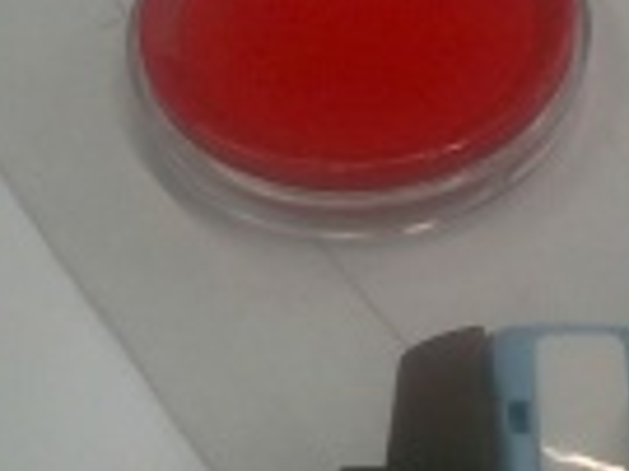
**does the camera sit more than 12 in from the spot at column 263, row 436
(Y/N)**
N.

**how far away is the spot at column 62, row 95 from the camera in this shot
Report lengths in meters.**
~0.200 m.

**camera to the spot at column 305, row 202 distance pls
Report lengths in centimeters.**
~16.5 cm.

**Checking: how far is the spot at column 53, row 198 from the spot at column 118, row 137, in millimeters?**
~16 mm.

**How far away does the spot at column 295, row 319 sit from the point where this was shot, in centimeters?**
~16.5 cm.

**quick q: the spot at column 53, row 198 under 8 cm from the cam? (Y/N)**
N.

